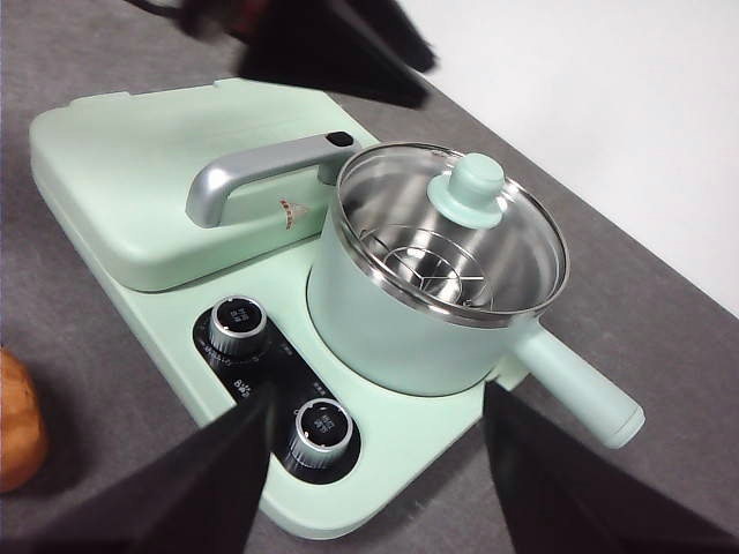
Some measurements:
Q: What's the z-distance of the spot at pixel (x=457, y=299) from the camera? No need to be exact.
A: About 37 centimeters.
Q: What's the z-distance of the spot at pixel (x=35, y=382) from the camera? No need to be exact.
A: About 33 centimeters.
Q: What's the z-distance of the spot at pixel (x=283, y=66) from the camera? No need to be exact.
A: About 21 centimeters.
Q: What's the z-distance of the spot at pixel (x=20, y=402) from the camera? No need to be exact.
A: About 28 centimeters.
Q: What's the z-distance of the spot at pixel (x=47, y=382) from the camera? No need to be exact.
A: About 33 centimeters.
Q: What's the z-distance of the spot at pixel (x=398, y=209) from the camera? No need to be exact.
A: About 38 centimeters.
